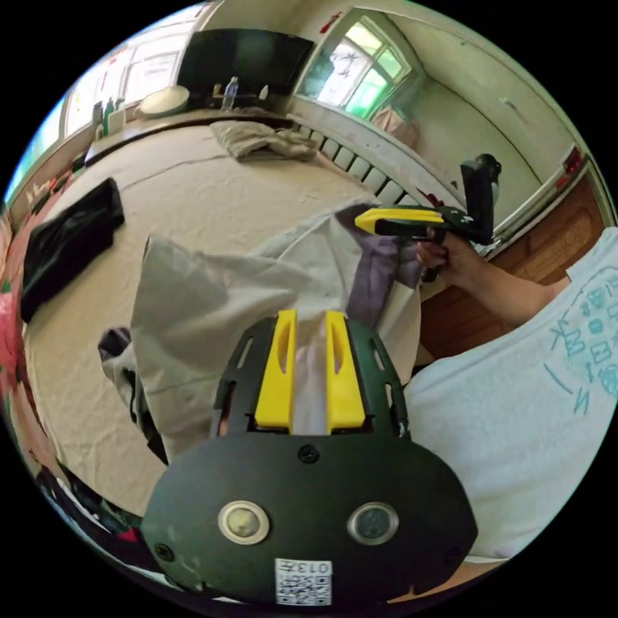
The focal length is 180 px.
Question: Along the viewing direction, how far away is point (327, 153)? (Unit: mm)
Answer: 981 millimetres

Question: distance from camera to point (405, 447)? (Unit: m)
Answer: 0.045 metres

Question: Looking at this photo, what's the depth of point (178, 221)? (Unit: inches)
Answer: 11.2 inches

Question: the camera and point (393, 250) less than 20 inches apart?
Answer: yep

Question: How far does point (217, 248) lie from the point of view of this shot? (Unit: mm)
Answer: 295 millimetres

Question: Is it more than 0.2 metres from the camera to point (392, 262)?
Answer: yep

